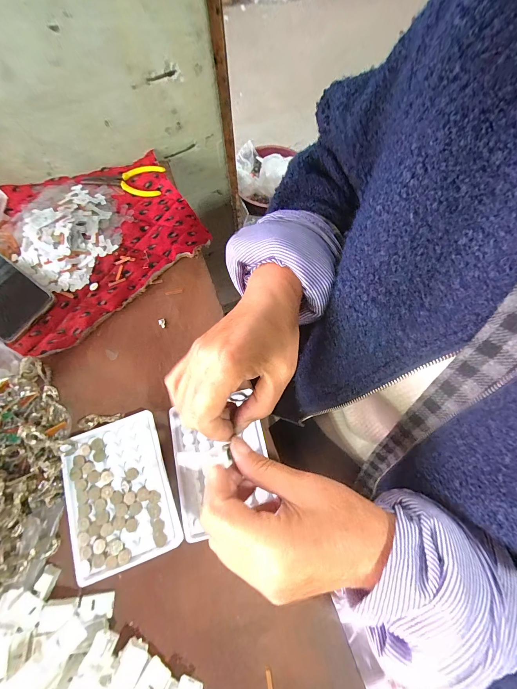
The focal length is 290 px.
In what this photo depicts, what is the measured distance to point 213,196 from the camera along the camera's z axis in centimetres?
58.1

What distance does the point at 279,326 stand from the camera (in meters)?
0.225

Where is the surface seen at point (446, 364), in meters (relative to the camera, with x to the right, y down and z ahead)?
(0.142, 0.015, 0.215)

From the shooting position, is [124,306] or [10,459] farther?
[124,306]

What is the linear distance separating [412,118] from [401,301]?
0.114m

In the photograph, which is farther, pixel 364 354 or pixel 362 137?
pixel 362 137

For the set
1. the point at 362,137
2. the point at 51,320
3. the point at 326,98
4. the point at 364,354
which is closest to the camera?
the point at 364,354

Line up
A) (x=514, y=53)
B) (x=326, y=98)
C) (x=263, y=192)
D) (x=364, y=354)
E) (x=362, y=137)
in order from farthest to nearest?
(x=263, y=192) > (x=326, y=98) > (x=362, y=137) > (x=364, y=354) > (x=514, y=53)

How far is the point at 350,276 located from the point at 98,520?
12.46 inches

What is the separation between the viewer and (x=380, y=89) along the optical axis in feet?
0.825

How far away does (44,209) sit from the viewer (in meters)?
0.406

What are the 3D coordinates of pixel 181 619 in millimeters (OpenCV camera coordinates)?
(-70, 250, 259)

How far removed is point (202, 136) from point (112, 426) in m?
0.467

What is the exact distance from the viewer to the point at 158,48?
359mm

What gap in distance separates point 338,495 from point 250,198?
143.1 centimetres

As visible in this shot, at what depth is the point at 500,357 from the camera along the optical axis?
0.181 m

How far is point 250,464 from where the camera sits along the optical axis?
8.14 inches

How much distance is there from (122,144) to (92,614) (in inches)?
22.88

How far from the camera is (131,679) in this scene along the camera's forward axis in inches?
9.21

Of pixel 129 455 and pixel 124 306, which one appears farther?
pixel 124 306

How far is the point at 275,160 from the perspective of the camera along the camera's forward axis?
128.9cm

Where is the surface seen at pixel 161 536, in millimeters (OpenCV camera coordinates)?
(-88, 174, 260)

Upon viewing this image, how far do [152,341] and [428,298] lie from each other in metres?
0.297
